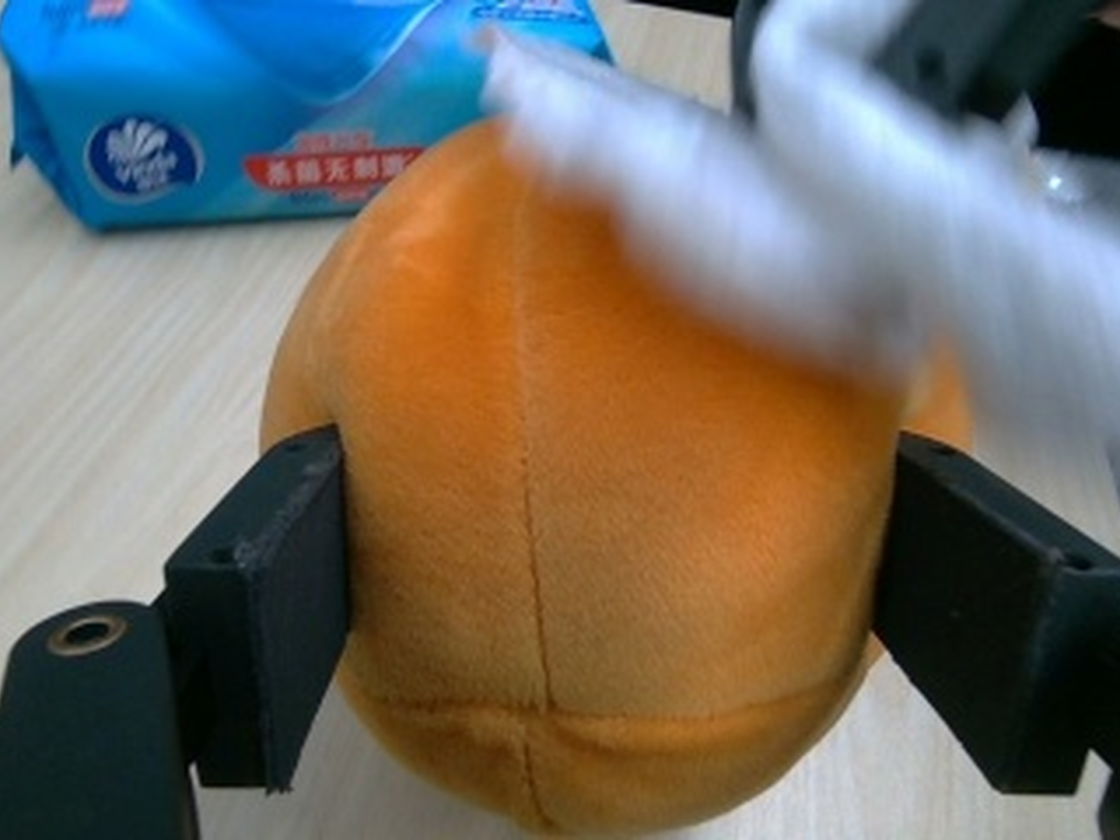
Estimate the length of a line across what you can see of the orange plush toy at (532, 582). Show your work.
Real size ≈ 5.7 cm
Opposite edges: (429, 774), (681, 305)
Size in the image = √((681 − 429)² + (774 − 305)²) = 532 px
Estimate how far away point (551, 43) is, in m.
0.235
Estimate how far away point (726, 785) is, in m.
0.080
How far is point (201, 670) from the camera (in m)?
0.065
